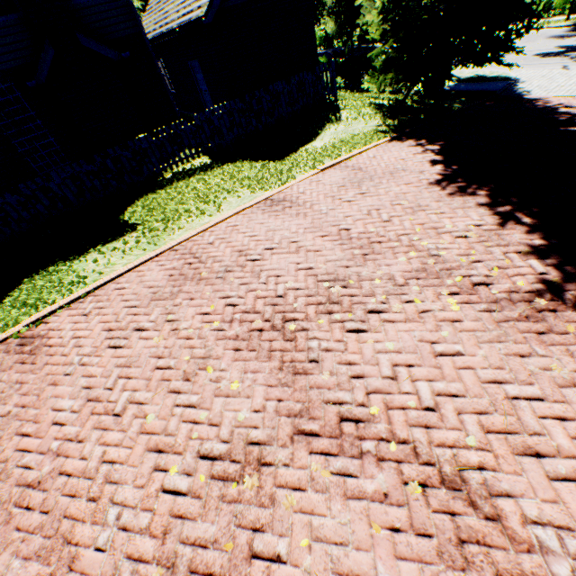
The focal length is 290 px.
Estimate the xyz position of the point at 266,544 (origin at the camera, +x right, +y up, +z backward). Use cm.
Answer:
(-18, -214, -240)

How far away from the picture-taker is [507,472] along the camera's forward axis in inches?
95.7

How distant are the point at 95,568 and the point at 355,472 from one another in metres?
2.43

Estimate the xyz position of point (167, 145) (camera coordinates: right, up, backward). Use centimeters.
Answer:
(-390, 463, -934)

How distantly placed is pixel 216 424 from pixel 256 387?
1.94ft

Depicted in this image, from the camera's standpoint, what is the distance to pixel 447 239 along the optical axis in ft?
15.8

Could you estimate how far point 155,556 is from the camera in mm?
2498

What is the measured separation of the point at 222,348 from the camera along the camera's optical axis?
158 inches

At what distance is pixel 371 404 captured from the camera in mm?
3053

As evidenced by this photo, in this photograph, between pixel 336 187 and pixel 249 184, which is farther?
pixel 249 184

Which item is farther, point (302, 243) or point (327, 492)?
point (302, 243)

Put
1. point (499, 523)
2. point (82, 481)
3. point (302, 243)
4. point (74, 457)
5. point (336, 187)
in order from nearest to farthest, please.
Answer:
point (499, 523) → point (82, 481) → point (74, 457) → point (302, 243) → point (336, 187)

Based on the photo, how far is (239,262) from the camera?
546 cm

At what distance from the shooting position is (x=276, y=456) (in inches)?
113

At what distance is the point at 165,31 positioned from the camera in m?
13.4

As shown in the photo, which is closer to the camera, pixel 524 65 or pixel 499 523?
pixel 499 523

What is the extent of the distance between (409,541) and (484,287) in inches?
123

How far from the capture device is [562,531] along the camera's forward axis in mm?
2119

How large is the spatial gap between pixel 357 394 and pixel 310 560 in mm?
1446

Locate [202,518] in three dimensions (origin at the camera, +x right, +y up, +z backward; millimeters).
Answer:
(-784, -2106, -2627)

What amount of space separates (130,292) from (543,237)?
23.2ft

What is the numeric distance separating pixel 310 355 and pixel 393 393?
1.05 m

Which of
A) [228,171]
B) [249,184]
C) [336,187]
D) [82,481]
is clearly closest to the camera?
[82,481]
